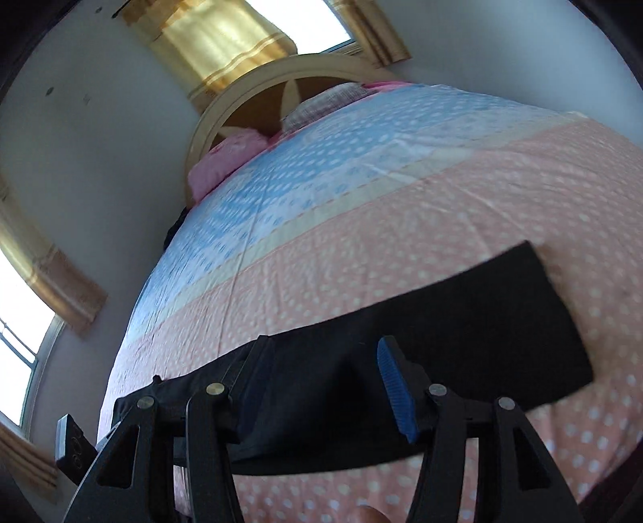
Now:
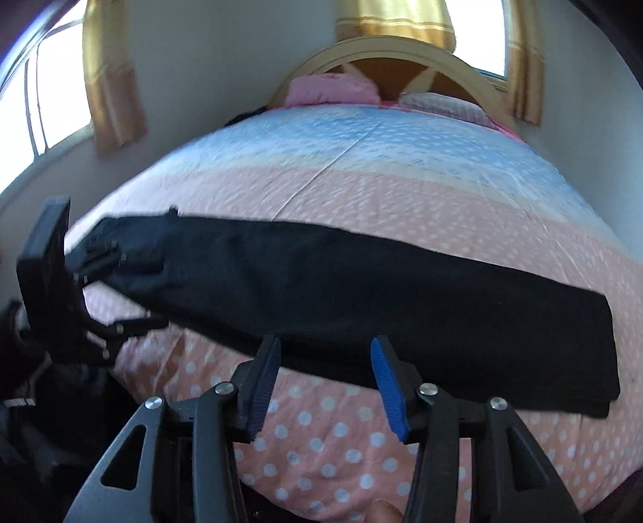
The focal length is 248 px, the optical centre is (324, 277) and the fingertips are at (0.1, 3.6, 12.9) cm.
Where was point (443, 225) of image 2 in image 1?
[334, 283]
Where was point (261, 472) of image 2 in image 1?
out of view
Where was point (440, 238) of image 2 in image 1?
[331, 304]
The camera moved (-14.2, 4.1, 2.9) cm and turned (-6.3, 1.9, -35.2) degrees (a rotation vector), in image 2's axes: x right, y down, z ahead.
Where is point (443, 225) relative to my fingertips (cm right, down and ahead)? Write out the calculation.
Same point in image 1: (334, 283)
Lens distortion: too large to triangulate
Depth ≈ 28.2 cm
Right of the camera ≈ 14.9 cm
Down from the camera ≈ -6.5 cm
Offset = (right, down, depth) − fingertips = (14.9, -6.5, 28.2) − (0.1, 3.6, 12.9) = (14.8, -10.1, 15.3) cm
Is that point where the fingertips would close? no
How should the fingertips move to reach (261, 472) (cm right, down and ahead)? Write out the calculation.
Same point in image 1: out of view, so can't triangulate
Depth ≈ 12.5 cm
Right of the camera ≈ -4.3 cm
Down from the camera ≈ 13.2 cm
Offset = (right, down, depth) − fingertips = (-4.3, 13.2, 12.5) − (0.1, 3.6, 12.9) = (-4.4, 9.6, -0.4) cm
Is that point where the fingertips would close? no
